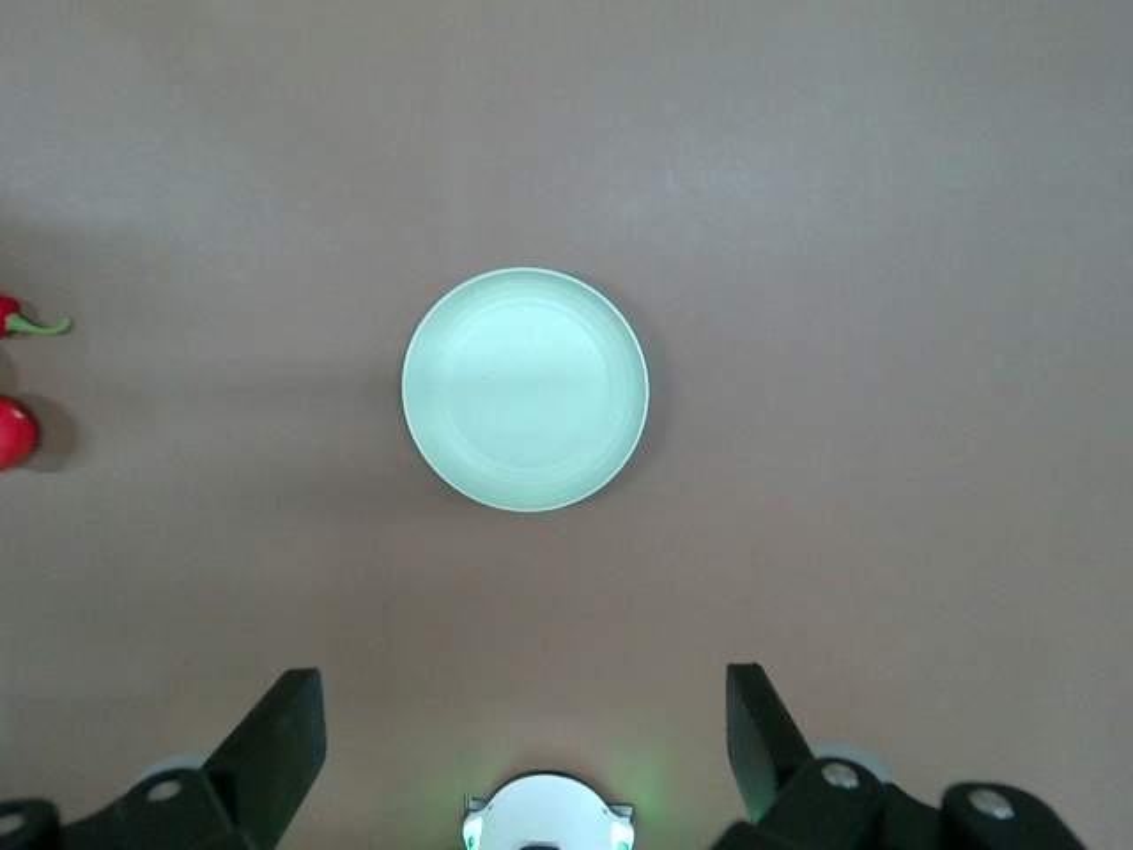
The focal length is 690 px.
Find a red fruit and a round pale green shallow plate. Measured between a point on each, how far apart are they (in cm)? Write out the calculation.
Red fruit: at (18, 425), depth ≈ 63.4 cm
Round pale green shallow plate: at (524, 379), depth ≈ 63.6 cm
Difference in the image plane ≈ 47.5 cm
Depth difference = 63.6 - 63.4 = 0.2 cm
Distance = sqrt(difference in the image plane^2 + depth difference^2) = sqrt(47.5^2 + 0.2^2) = 47.5 cm
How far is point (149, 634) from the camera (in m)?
0.731
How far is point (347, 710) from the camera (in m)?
0.741
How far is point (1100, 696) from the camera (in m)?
0.693
